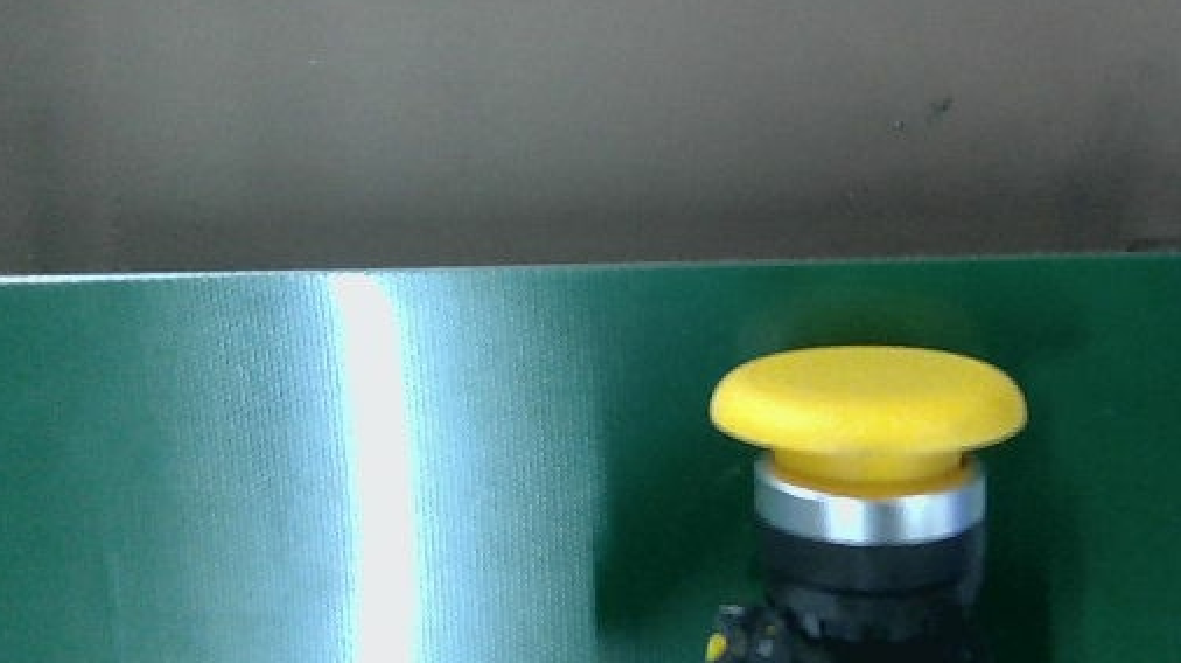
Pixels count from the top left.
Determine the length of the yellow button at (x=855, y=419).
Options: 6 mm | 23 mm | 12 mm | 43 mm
43 mm

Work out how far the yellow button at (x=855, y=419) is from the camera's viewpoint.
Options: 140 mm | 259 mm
140 mm

